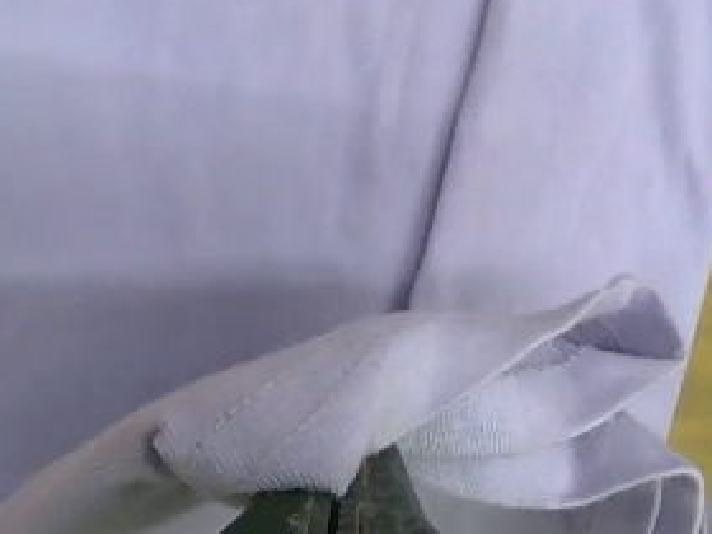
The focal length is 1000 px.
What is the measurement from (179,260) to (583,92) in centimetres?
12.9

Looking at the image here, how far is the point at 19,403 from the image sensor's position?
223 mm

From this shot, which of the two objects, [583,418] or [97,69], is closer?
[583,418]

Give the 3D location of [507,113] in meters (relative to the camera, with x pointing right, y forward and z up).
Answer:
(0.042, 0.278, 0.042)

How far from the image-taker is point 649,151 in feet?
1.004

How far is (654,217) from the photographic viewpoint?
12.20 inches

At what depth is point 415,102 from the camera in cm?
26.5

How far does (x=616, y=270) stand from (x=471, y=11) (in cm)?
9.1

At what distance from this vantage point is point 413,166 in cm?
26.6

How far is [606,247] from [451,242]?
0.058m

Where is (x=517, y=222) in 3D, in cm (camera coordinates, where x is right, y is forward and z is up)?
(4.6, 28.4, 1.2)

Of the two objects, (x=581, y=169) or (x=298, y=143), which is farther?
(x=581, y=169)

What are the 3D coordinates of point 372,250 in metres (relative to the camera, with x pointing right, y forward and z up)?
(0.004, 0.263, 0.004)

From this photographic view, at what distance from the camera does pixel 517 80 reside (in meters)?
0.279

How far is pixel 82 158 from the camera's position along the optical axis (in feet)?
0.734

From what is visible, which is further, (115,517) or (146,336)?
(146,336)

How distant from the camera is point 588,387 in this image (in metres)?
0.167

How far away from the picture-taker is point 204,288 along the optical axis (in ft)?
0.791

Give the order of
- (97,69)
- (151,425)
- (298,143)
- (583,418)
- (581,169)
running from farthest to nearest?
(581,169) > (298,143) > (97,69) > (583,418) > (151,425)

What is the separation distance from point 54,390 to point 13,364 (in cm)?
1.1

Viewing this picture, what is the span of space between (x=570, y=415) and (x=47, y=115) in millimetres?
129

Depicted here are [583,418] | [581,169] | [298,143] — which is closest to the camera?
[583,418]

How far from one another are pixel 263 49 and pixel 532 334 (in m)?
0.117
